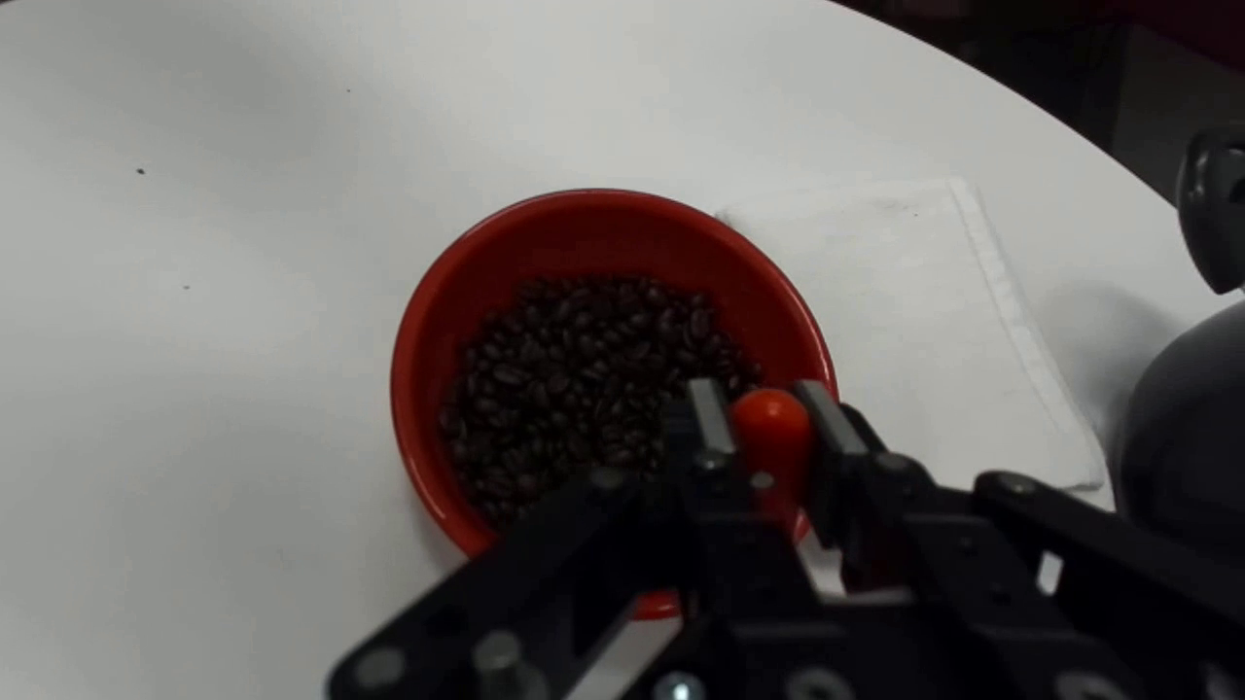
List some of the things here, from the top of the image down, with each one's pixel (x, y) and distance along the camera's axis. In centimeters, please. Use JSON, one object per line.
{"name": "red bowl", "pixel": [582, 231], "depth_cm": 28.5}
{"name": "white napkin", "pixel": [923, 320], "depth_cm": 33.6}
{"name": "black kettle", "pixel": [1178, 465], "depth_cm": 29.8}

